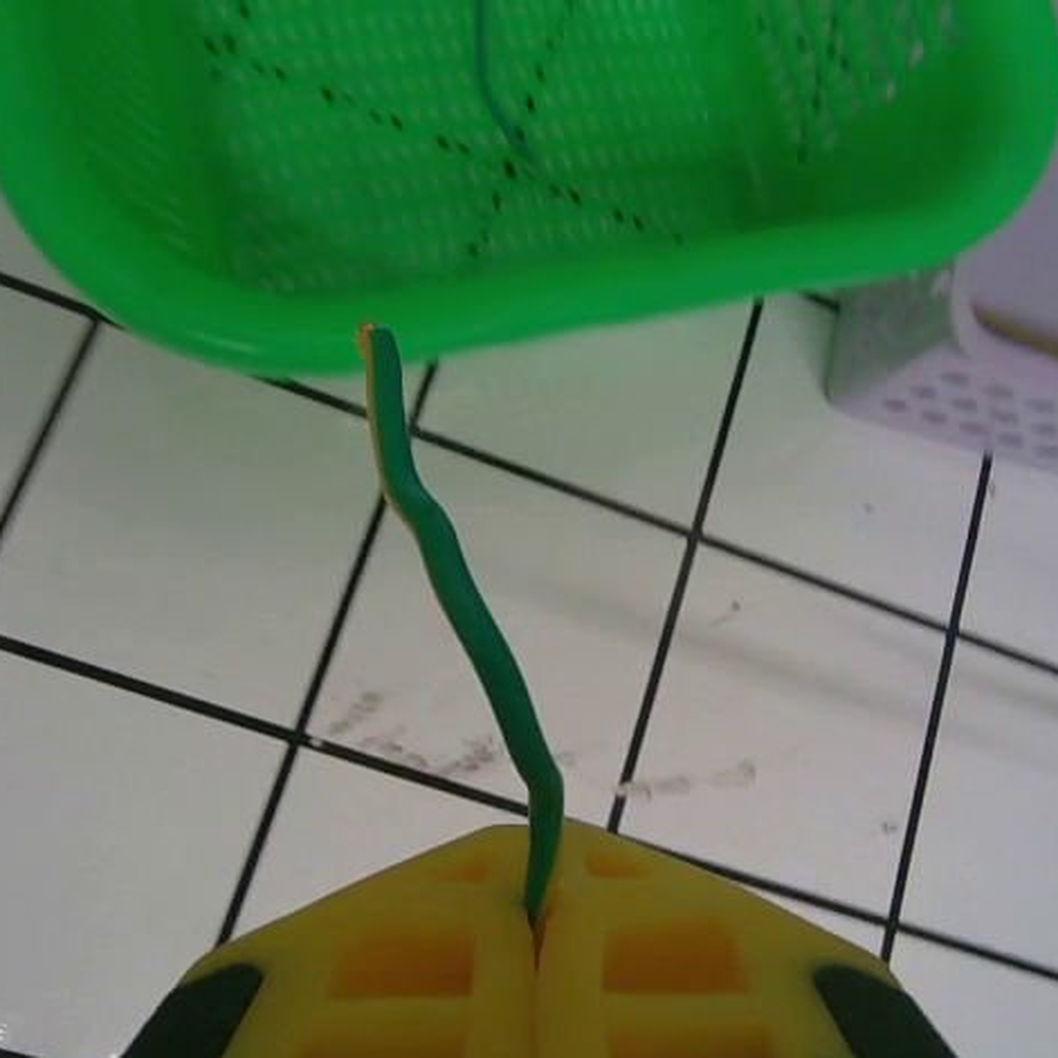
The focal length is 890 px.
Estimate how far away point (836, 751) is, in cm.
29.3
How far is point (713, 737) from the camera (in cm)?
28.5
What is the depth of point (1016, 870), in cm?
29.8
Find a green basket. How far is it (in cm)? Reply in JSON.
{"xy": [261, 178], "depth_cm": 28.3}
